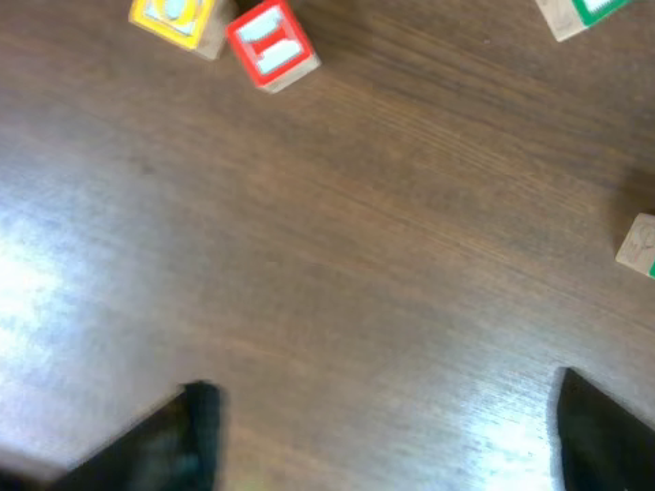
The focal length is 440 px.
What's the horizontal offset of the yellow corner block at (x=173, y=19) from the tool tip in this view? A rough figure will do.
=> For the yellow corner block at (x=173, y=19): 9 cm left.
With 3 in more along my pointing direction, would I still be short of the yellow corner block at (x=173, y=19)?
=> Yes
